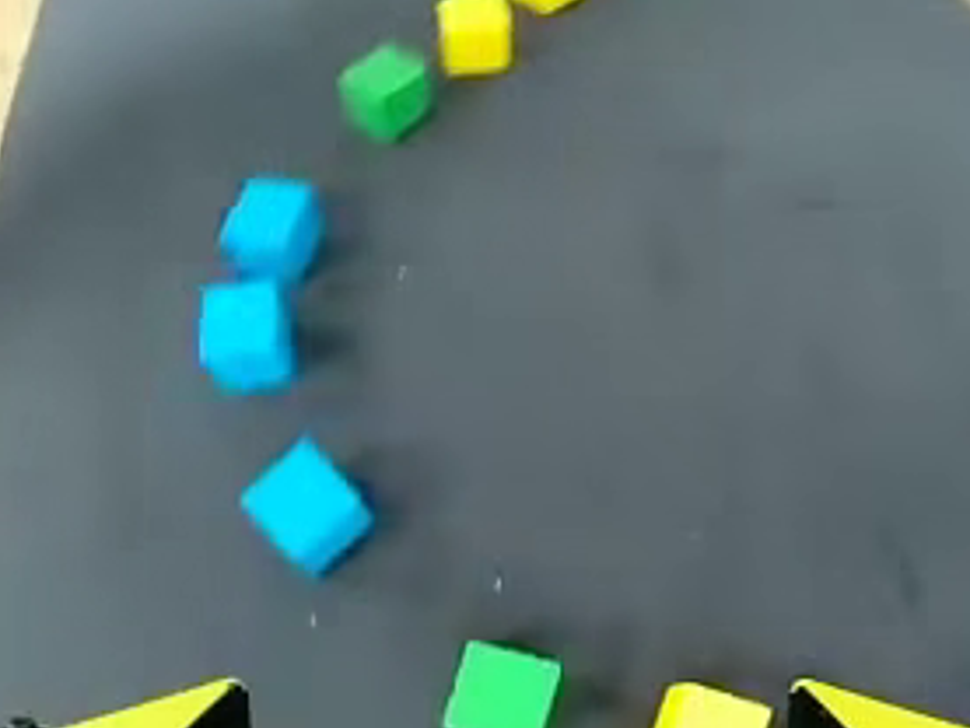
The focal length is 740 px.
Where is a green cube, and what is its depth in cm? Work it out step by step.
Position in the image: (502, 701)
Edges: (453, 685), (551, 710)
Span in the image = sqrt((551 - 453)**2 + (710 - 685)**2) = 101 px
Real span ~ 3.1 cm
Depth = focal length * real span / span in the image = 740 * 3.1 / 101 = 22.7 cm
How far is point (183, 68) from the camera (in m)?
0.353
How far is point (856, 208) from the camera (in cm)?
33.3
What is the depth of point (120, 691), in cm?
23.5
